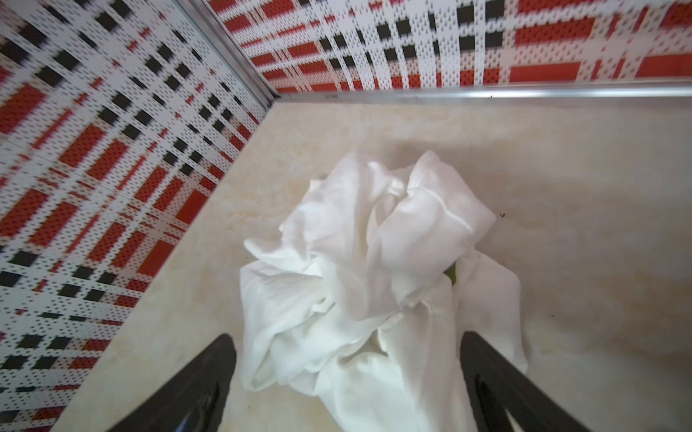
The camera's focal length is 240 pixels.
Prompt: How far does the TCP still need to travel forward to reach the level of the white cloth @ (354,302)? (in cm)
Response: Roughly 4.4 centimetres

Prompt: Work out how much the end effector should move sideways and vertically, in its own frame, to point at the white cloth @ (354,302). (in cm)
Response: 0.5 centimetres right, 2.2 centimetres down

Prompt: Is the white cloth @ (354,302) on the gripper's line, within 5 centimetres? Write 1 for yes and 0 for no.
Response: 1

